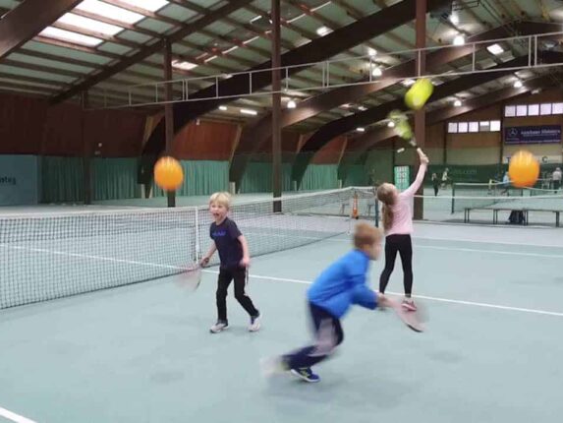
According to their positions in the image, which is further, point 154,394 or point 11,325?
point 11,325

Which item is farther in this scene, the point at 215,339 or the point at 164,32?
the point at 164,32

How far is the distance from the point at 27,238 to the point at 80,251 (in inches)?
111

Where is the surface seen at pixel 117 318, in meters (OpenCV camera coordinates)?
(-1.90, 1.24, 6.31)

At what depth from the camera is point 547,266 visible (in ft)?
30.2

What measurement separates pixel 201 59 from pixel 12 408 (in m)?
20.6

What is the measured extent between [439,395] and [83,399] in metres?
2.66

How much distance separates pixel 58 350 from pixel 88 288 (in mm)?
2750

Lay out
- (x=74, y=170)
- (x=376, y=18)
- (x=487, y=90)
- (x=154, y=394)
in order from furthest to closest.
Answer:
(x=487, y=90)
(x=74, y=170)
(x=376, y=18)
(x=154, y=394)

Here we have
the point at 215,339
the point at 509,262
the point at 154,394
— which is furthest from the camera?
the point at 509,262

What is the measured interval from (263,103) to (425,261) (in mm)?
22648

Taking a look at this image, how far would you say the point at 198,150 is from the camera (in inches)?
1305

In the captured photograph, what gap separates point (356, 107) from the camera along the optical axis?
3558 centimetres

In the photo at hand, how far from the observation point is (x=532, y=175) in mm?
11296

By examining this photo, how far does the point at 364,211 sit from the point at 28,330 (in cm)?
1599

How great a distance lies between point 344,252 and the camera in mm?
11169

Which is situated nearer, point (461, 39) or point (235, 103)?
point (461, 39)

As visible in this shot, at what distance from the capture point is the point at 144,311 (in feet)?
21.6

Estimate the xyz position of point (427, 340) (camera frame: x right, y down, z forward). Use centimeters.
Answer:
(146, 129, 528)

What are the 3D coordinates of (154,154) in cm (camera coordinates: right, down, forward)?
(-686, -307, 2939)

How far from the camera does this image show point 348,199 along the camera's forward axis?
21630 millimetres

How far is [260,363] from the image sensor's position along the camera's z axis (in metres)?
4.66

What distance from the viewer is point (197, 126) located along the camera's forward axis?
105 ft
